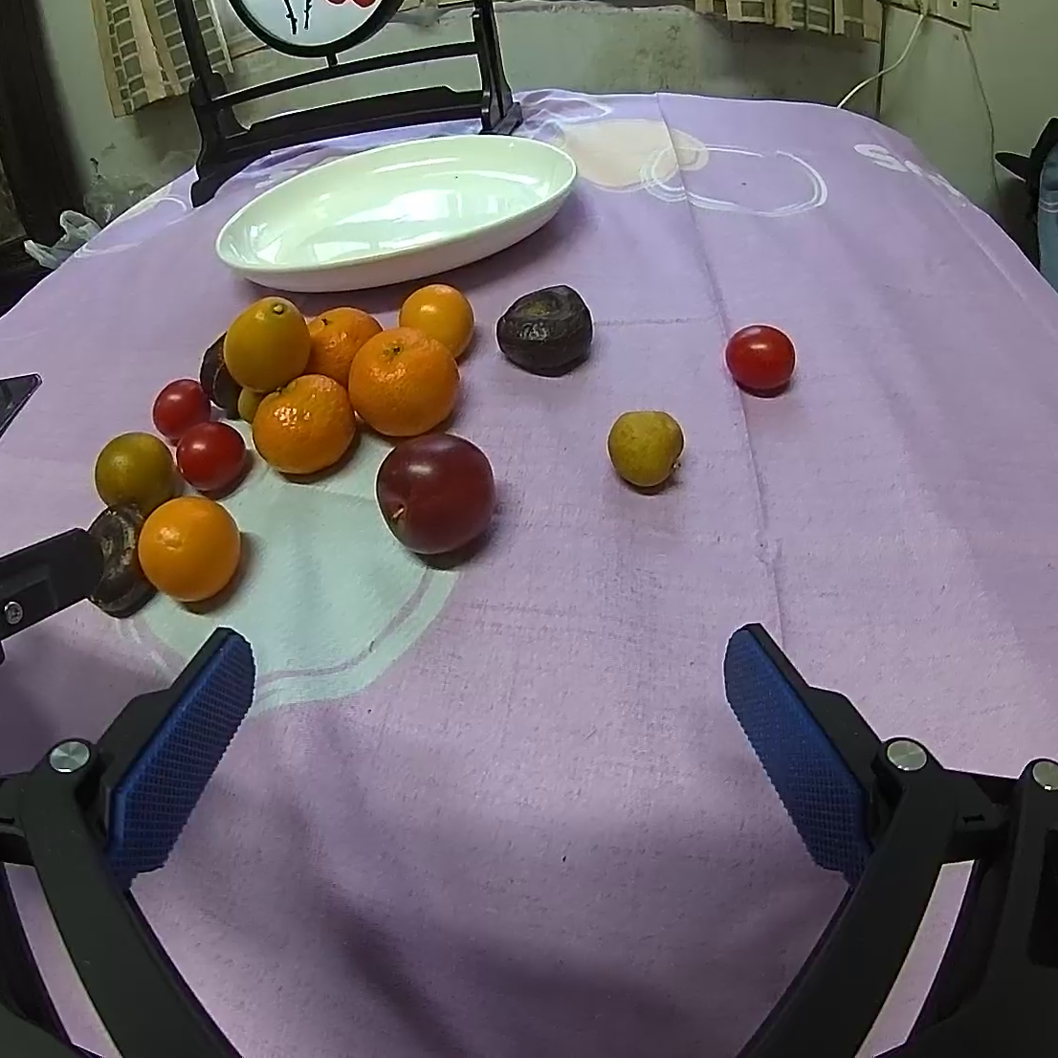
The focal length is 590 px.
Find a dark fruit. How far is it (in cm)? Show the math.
Pixel: (431, 481)
Opposite edges: (420, 437), (454, 550)
Apparent size = √((454 − 420)² + (550 − 437)²) = 118 px
Actual size ≈ 3.8 cm
Distance = focal length × actual size ÷ apparent size = 590 × 3.8 ÷ 118 = 19.0 cm
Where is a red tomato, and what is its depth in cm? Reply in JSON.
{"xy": [761, 356], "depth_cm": 22.5}
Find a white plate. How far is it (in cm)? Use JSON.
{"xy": [416, 209], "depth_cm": 40.7}
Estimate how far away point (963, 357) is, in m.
0.228
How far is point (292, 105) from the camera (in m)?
1.114
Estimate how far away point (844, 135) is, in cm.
44.7
